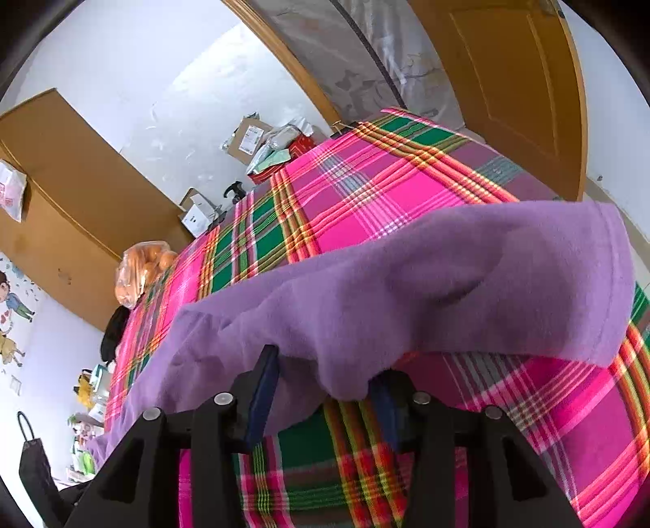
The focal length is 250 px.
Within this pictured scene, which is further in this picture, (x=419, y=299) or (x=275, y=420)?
(x=275, y=420)

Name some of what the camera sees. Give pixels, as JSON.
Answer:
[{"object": "wooden door", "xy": [516, 81]}]

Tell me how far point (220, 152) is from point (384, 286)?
131.7cm

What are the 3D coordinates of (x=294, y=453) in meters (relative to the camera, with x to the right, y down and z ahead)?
(-0.016, 0.099, 0.121)

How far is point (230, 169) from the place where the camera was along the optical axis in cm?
116.4

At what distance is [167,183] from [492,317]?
60.48 inches

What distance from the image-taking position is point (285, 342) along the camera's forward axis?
115mm

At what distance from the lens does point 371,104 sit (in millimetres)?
1173

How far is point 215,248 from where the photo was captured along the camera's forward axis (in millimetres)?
351

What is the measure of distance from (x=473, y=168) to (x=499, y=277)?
0.426ft

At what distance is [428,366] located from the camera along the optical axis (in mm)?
111

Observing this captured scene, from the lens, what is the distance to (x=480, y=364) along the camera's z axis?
0.096m

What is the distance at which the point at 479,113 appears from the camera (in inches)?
37.20

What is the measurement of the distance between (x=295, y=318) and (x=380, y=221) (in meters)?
0.115

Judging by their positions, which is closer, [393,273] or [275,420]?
[393,273]

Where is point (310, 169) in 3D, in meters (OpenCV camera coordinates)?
(-0.016, -0.158, 0.315)

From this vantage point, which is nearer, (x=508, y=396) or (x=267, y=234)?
(x=508, y=396)

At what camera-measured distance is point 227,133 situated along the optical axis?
1011mm
